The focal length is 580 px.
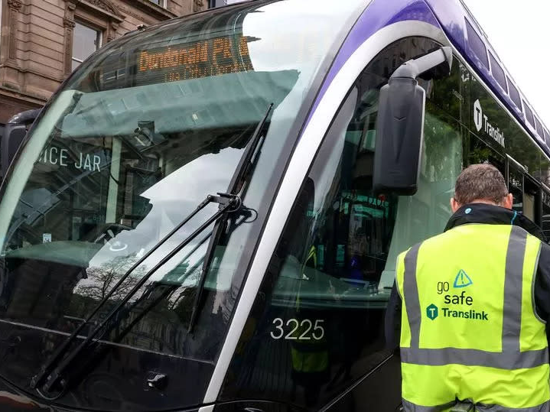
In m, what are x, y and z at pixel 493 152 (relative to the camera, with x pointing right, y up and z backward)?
(1.65, 0.41, -4.36)

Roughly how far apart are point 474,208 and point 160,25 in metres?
2.29

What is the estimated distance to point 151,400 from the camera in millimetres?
2088

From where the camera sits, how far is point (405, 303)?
7.32 ft

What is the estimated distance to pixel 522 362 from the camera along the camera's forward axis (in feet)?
6.47

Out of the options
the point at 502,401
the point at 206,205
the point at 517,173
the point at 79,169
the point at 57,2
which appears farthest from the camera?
the point at 57,2

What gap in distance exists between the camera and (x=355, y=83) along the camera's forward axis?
2.61 m

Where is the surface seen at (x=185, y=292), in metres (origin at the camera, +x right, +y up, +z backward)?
(-0.35, -0.33, -2.25)

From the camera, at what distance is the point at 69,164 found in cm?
304

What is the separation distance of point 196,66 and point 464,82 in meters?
1.86

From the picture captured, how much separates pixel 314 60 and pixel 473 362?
1.44 metres

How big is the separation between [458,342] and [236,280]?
2.74 ft

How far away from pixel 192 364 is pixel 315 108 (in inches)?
45.2

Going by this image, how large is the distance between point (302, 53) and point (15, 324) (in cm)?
176

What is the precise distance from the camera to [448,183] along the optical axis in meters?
3.56

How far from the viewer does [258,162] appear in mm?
2418

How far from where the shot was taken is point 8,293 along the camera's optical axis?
2.69m

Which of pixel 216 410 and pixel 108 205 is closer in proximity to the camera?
pixel 216 410

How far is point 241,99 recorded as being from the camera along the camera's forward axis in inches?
105

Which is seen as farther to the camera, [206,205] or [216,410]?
[206,205]

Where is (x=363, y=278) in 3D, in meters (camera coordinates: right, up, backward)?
(0.42, -0.34, -2.73)

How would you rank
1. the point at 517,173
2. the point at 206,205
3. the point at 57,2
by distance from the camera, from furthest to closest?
1. the point at 57,2
2. the point at 517,173
3. the point at 206,205
